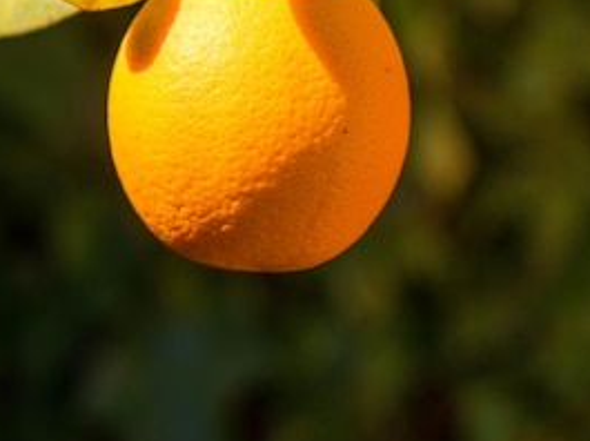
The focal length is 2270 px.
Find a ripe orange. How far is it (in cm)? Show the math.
Position in the image: (257, 119)
Endpoints: (125, 36), (386, 201)
Span in the image = √((386 - 125)² + (201 - 36)²) = 309 px
True span ≈ 7.2 cm
Depth = focal length · true span / span in the image = 2270 · 7.2 / 309 = 52.9 cm
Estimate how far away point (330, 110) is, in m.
0.52
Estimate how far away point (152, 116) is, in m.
0.53
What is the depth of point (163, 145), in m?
0.53
